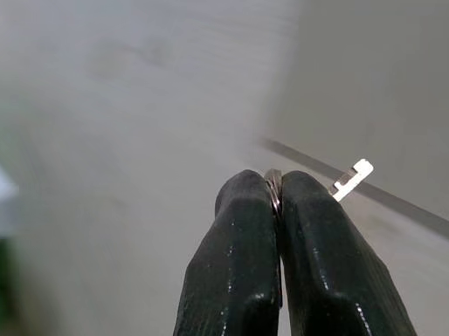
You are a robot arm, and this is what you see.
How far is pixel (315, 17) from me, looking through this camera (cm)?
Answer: About 19.7 cm.
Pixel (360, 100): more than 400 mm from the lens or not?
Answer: No.
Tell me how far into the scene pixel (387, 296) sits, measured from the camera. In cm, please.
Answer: About 5.9 cm.
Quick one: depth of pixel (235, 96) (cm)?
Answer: About 25.4 cm.
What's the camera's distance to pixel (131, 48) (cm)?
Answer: About 34.4 cm.
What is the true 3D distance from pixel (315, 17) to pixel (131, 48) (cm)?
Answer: About 20.7 cm.
